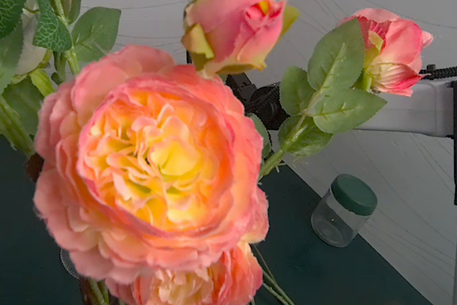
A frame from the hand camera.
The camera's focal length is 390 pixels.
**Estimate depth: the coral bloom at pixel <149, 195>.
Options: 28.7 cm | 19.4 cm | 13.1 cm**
13.1 cm

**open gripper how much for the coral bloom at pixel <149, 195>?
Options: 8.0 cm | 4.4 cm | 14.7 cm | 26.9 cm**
8.0 cm

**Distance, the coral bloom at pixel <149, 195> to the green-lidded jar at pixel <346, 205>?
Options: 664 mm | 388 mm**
664 mm

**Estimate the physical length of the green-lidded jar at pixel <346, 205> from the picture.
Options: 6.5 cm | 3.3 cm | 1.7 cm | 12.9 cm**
12.9 cm

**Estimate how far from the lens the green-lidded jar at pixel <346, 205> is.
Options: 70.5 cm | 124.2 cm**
70.5 cm

